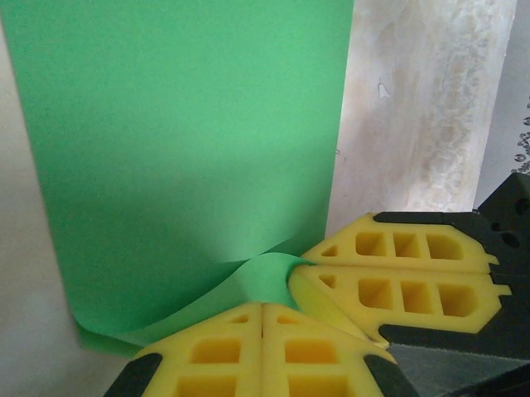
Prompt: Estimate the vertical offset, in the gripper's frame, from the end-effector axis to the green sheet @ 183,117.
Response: up: 5.6 cm

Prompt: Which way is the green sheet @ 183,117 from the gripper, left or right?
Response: left

